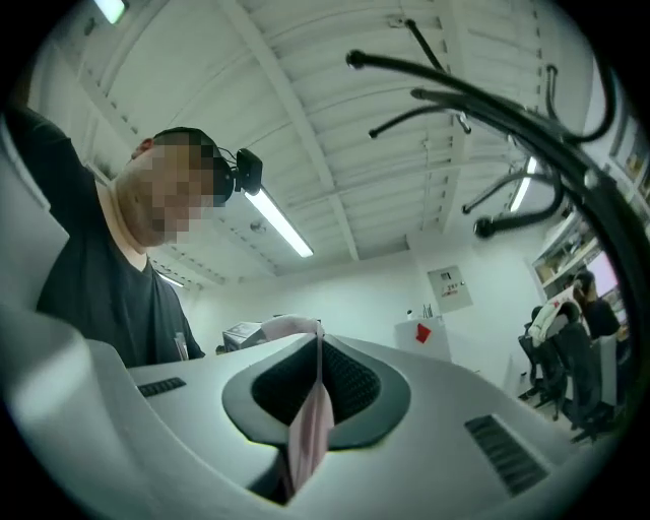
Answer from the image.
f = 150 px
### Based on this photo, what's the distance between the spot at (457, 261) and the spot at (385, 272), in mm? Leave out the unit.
1047

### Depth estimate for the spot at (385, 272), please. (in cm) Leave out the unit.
224.5

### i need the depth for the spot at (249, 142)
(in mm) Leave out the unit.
1183

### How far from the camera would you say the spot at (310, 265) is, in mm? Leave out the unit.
2844

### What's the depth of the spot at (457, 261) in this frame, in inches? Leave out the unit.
67.1

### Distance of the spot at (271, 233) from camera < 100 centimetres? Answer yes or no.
No

